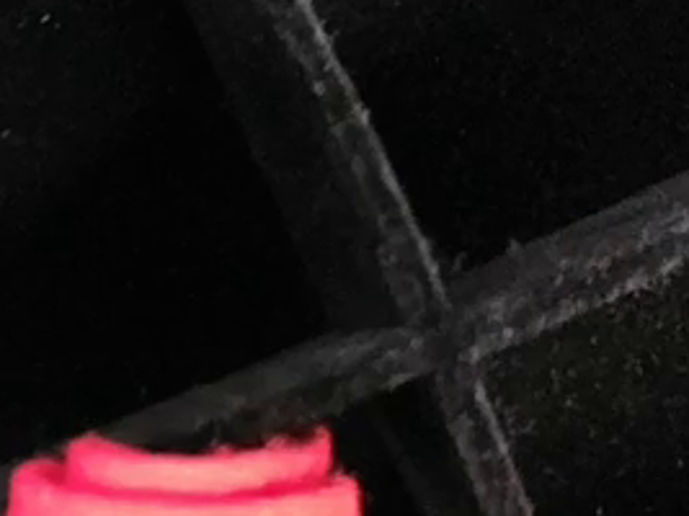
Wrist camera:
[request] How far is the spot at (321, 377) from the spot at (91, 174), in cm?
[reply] 6.3
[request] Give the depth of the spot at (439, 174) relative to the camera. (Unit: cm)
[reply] 13.7
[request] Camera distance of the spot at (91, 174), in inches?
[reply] 5.1
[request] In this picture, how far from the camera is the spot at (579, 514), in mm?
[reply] 141
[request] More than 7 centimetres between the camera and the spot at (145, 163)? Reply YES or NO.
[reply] YES
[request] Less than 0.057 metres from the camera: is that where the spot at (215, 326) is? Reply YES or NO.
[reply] NO
